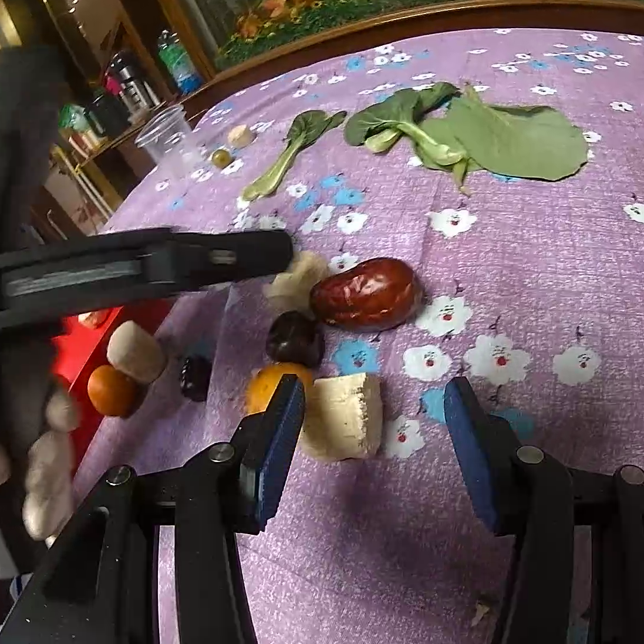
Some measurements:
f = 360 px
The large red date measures 3.1 centimetres across.
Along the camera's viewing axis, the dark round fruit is 15.7 centimetres out.
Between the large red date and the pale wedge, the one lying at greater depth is the large red date.
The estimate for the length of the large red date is 4.9 centimetres.
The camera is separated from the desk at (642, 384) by 11.2 centimetres.
